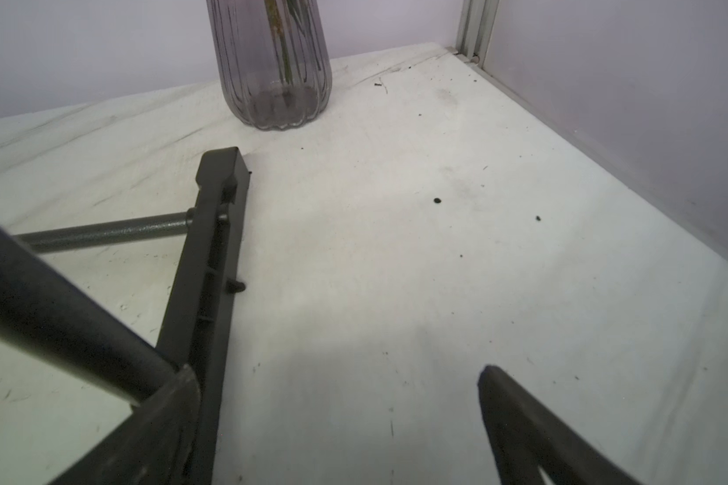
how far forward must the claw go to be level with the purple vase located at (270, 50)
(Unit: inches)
Around 8.0 inches.
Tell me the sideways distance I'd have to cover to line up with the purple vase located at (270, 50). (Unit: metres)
Left by 0.054 metres.
